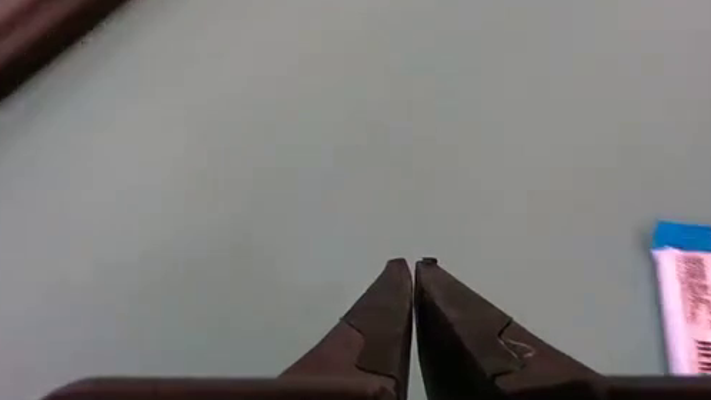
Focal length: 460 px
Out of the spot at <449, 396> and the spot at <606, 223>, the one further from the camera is the spot at <606, 223>.
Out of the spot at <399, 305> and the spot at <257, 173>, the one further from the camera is the spot at <257, 173>.
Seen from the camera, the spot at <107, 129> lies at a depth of 194 millimeters.
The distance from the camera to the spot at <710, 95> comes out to 216 millimeters.
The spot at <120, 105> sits 199 millimeters from the camera.
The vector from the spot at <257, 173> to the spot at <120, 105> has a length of 67 millimeters.
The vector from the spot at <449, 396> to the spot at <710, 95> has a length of 226 millimeters.
